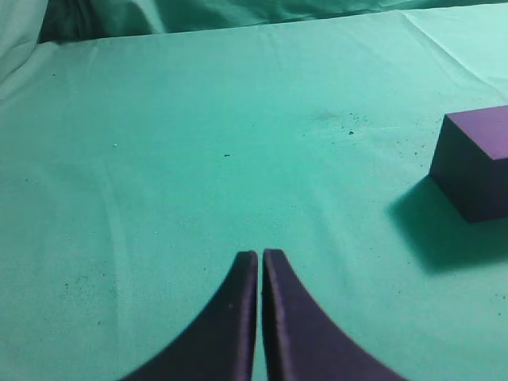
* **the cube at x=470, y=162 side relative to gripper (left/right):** Right.
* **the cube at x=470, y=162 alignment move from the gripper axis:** Right: 0.156 metres / down: 0.021 metres.
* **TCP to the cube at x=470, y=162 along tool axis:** 0.175 metres.
